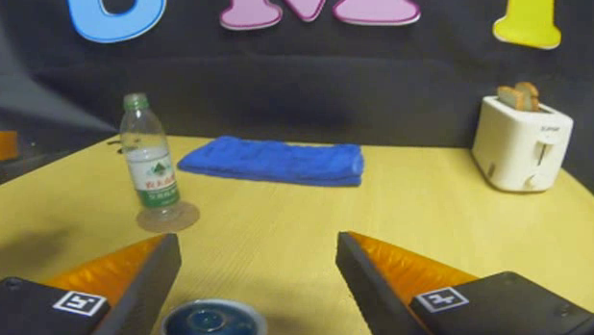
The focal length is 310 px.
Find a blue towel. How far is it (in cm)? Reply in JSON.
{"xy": [268, 161], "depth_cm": 59.6}
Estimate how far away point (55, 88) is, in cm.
78.3
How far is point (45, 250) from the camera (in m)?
0.35
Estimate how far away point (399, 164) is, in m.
0.58
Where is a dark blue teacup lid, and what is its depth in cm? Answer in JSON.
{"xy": [212, 326], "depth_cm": 21.6}
